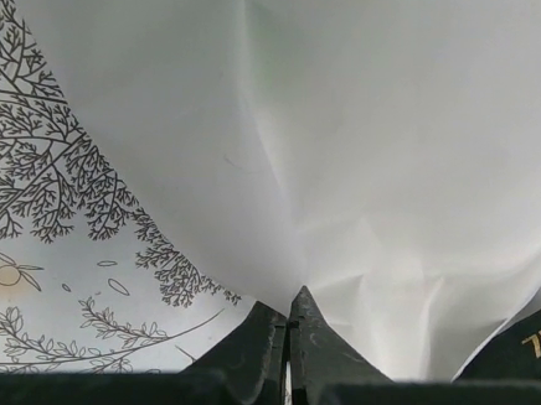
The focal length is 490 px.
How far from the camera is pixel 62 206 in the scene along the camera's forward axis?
0.484 feet

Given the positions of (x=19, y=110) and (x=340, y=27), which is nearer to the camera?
(x=19, y=110)

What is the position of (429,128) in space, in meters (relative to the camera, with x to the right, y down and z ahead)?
(0.068, -0.032, 0.207)

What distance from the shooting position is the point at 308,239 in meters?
0.191

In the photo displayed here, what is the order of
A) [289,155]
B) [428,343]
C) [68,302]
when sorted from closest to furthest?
[68,302] < [289,155] < [428,343]

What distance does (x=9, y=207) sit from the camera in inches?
5.54

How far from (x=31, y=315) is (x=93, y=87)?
0.073 meters

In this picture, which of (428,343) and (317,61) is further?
(428,343)

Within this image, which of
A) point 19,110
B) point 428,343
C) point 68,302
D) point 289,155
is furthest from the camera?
point 428,343

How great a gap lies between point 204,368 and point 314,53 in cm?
12.7

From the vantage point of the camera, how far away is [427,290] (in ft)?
0.740

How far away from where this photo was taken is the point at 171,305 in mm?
174

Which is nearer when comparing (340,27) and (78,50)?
(78,50)

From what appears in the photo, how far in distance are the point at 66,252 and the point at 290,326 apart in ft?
0.274

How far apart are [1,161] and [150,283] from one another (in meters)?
0.060

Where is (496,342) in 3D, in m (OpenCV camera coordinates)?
(0.124, 0.076, 0.253)

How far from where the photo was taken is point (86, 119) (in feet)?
0.478

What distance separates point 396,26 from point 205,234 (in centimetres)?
10.6

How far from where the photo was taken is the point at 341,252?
19.9 centimetres

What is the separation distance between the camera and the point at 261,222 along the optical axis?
0.582 ft

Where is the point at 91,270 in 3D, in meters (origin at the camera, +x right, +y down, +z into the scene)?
(-0.058, 0.022, 0.157)

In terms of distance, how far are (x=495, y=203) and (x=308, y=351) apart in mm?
181

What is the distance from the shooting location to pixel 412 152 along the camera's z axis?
8.08 inches
